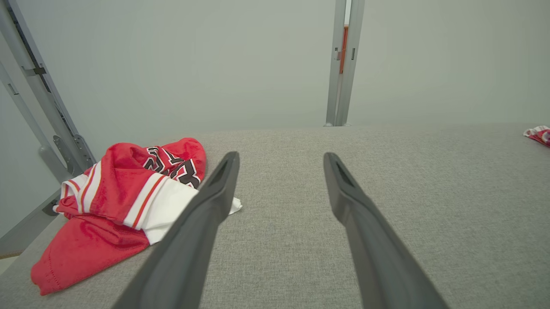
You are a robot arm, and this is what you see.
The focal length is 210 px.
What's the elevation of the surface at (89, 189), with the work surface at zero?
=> approximately 0.049m
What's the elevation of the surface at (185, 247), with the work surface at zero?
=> approximately 0.153m
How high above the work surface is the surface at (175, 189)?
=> approximately 0.017m
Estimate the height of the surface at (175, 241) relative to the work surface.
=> approximately 0.155m
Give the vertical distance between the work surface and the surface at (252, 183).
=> approximately 0.000m
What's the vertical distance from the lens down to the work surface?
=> approximately 0.209m
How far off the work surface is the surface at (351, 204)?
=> approximately 0.149m
